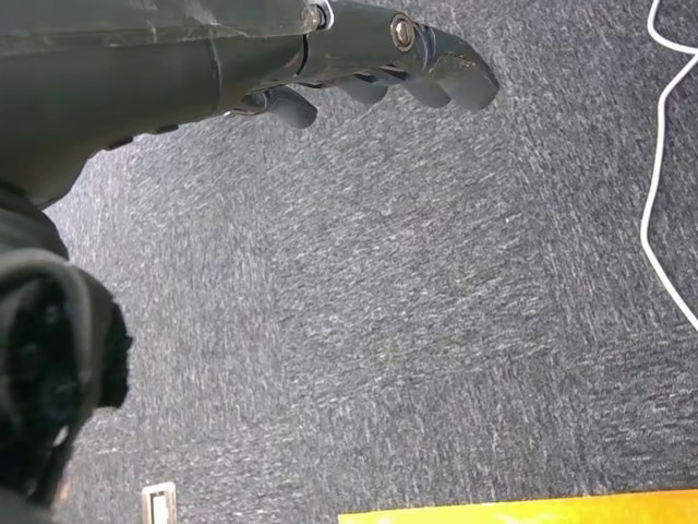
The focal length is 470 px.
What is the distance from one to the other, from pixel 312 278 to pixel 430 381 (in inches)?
11.06

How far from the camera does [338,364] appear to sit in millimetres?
765

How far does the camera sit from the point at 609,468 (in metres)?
0.505

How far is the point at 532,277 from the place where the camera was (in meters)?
0.592

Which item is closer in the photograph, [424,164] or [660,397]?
[660,397]

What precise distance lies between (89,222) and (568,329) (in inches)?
51.44

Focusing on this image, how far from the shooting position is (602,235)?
1.795 feet

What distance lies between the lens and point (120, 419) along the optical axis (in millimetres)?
1133

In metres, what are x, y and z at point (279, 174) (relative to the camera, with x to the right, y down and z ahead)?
(-0.133, -0.171, 0.922)

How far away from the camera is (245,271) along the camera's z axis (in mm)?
937

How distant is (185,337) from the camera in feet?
3.361

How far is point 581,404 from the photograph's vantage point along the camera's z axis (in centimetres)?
53.3

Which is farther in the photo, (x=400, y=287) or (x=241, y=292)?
(x=241, y=292)

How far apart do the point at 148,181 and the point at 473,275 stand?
905 mm

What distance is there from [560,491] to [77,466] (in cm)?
118.4

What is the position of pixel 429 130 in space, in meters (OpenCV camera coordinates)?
(0.126, -0.205, 0.726)

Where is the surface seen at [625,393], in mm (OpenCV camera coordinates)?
(309, 147, 506)

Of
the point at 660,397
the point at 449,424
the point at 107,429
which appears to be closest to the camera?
the point at 660,397

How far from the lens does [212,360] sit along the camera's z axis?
960mm

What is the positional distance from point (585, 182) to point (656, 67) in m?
0.157

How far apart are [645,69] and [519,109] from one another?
15.6 centimetres

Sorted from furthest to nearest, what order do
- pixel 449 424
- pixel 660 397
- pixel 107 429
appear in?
pixel 107 429
pixel 449 424
pixel 660 397

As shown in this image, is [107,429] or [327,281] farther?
[107,429]
